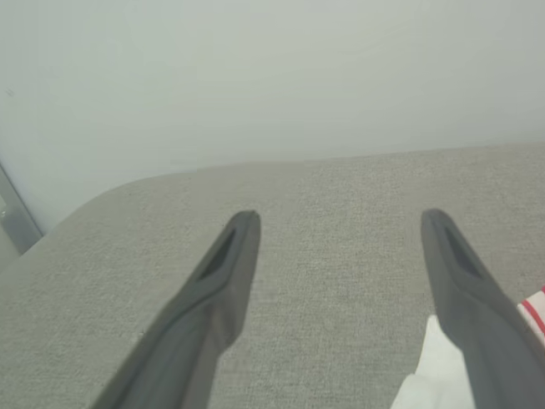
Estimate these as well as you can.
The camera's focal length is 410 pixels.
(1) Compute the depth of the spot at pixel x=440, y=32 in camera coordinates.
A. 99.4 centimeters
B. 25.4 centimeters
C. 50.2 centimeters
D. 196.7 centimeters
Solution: C. 50.2 centimeters
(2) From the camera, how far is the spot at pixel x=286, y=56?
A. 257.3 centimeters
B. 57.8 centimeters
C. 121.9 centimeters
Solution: B. 57.8 centimeters
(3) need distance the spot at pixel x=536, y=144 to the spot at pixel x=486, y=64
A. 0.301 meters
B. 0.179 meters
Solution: B. 0.179 meters
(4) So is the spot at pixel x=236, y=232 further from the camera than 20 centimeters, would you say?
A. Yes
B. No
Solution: B. No
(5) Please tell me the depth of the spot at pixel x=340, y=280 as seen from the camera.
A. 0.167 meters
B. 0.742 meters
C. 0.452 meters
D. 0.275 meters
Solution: D. 0.275 meters
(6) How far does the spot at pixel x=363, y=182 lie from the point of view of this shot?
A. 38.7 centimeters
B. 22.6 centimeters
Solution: A. 38.7 centimeters
